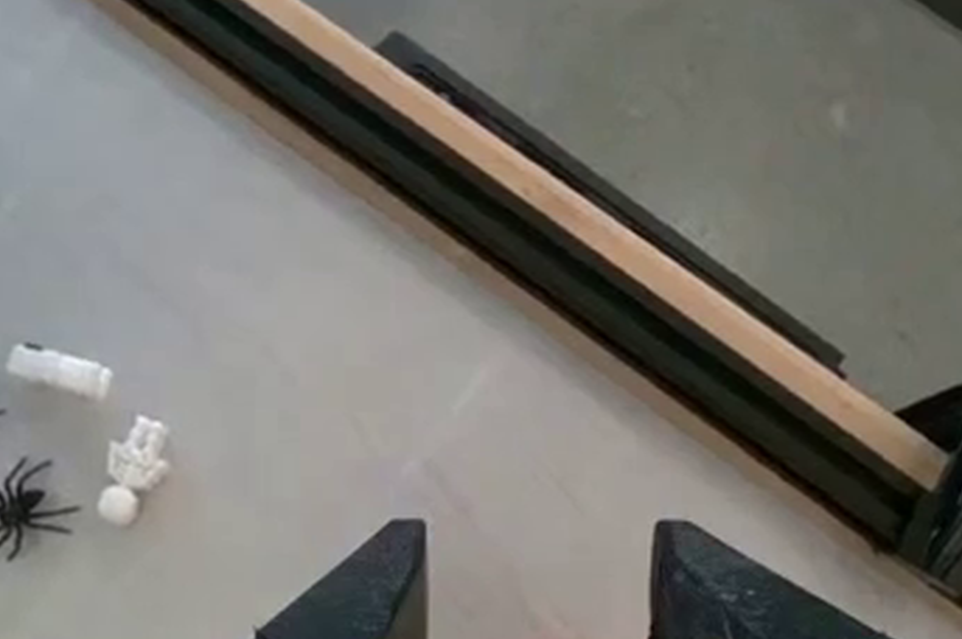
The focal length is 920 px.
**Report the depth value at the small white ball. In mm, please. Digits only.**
293

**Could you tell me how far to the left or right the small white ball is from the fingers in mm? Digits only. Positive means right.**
-126

